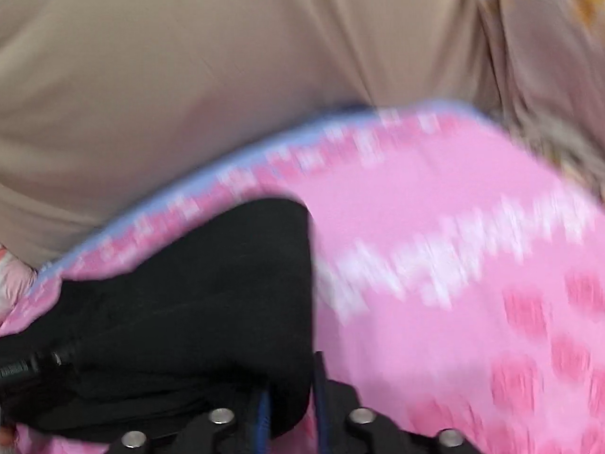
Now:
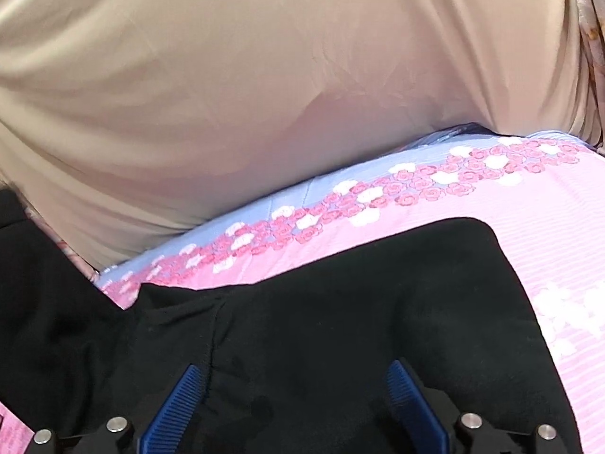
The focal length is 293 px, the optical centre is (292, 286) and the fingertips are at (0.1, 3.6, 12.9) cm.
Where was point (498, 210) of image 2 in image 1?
[352, 187]
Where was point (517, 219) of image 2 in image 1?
[367, 195]
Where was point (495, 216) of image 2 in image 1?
[346, 193]
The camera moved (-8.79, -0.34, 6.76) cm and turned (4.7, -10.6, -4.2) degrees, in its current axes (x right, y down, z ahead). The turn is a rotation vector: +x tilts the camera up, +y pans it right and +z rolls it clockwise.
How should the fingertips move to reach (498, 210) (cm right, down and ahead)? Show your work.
Same point in image 1: (352, 187)
Lens distortion: too large to triangulate
Depth by eye ≈ 23.5 cm
Right of the camera ≈ 20.8 cm
Down from the camera ≈ -7.7 cm
From the fingertips = (right, down, depth) − fingertips = (20.8, -7.7, 23.5) − (0.1, 3.6, 12.9) = (20.7, -11.3, 10.6) cm
Would the fingertips close on that exact spot? no
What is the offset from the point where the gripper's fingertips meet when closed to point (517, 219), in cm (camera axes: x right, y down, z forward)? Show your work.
Same point in image 1: (367, 195)
Lens distortion: too large to triangulate
Depth by eye ≈ 21.3 cm
Right of the camera ≈ 21.4 cm
Down from the camera ≈ -6.4 cm
From the fingertips = (right, down, depth) − fingertips = (21.4, -6.4, 21.3) − (0.1, 3.6, 12.9) = (21.3, -10.0, 8.4) cm
Would the fingertips close on that exact spot? no
